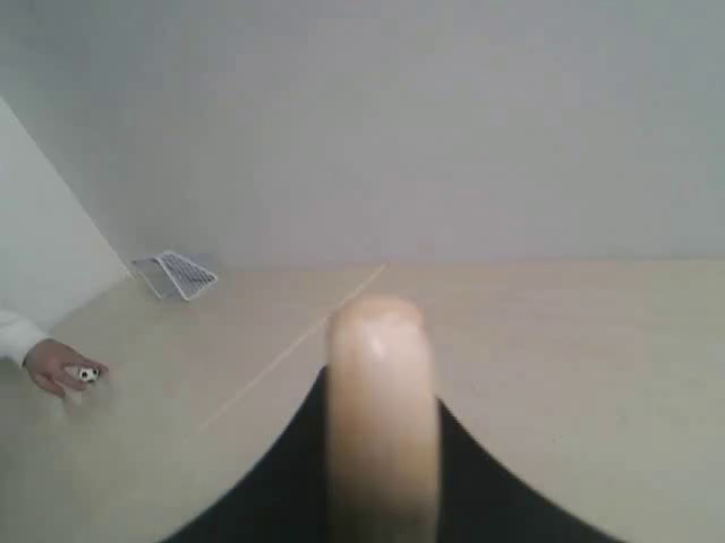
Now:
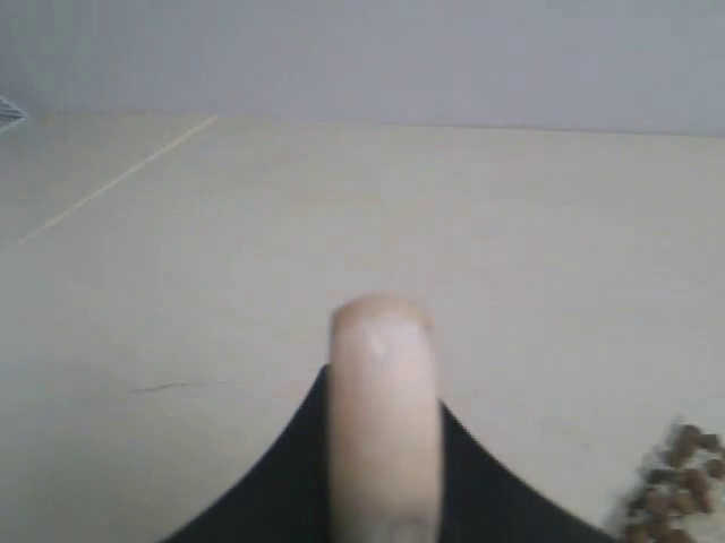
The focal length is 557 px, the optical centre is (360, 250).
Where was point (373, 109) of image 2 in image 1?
[542, 253]
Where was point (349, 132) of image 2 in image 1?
[522, 278]
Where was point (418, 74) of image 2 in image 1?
[587, 220]
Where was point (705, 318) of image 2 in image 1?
out of view
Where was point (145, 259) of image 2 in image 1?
hidden
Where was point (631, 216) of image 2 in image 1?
out of view
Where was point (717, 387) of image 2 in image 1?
out of view
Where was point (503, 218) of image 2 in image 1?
[717, 361]
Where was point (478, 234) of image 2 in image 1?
[694, 380]
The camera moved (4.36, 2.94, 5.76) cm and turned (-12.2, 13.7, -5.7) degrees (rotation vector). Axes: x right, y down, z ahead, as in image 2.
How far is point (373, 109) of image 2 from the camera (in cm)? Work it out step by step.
Match in image 1: (542, 253)
Lens distortion: small
With the camera's turn undone = (542, 253) rotated by (12.2, -13.7, 5.7) degrees = (409, 146)
Parallax in y = 146 − 109 = 37 px
Pixels from centre = 146 − 250 = -104 px
Depth = (focal length × move down − pixels from centre × move ahead) / parallax = (557 × 2.94 − (-104) × 5.76) / 37 = (1637.58 − (-599.04)) / 37 = 2236.62 / 37 = 60.4 cm
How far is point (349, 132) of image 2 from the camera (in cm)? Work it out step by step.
Match in image 1: (522, 278)
Lens distortion: small
With the camera's turn undone = (522, 278) rotated by (12.2, -13.7, 5.7) degrees = (387, 168)
Parallax in x = 387 − 349 = 38 px
Pixels from centre = 387 − 360 = 27 px
Depth = (focal length × move right − pixels from centre × move ahead) / parallax = (557 × 4.36 − 27 × 5.76) / 38 = (2428.52 − 155.52) / 38 = 2273 / 38 = 59.8 cm
